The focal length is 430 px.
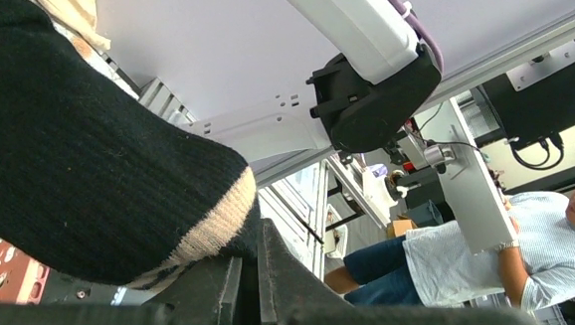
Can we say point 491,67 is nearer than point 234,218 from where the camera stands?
No

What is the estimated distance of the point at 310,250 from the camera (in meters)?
1.041

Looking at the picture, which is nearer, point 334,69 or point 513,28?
point 334,69

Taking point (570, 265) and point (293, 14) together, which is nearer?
point (293, 14)

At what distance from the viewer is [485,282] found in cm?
175.5

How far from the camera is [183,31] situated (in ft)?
2.492

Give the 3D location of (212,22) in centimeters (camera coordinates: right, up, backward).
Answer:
(-13.3, 24.6, -74.6)

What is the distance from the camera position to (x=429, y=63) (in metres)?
0.376

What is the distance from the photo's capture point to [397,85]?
0.390 meters

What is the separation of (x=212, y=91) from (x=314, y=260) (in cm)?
47.8

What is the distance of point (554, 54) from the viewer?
0.799 meters

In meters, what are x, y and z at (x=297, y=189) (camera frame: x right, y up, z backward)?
(0.025, -0.070, -1.118)

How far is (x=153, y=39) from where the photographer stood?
77.2 centimetres

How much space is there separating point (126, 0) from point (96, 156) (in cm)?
72.2

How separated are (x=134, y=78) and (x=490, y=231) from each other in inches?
31.51

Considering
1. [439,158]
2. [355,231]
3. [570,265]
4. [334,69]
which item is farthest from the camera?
[355,231]

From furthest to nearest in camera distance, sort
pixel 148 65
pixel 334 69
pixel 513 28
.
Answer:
pixel 148 65, pixel 513 28, pixel 334 69

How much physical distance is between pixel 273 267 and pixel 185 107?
797mm

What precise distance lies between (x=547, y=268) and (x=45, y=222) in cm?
191.6

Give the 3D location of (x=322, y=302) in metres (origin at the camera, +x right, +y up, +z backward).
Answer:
(0.006, -0.025, -0.076)

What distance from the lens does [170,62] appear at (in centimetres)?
79.7

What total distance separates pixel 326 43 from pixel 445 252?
137.1cm

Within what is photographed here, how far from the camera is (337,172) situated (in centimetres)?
139.5
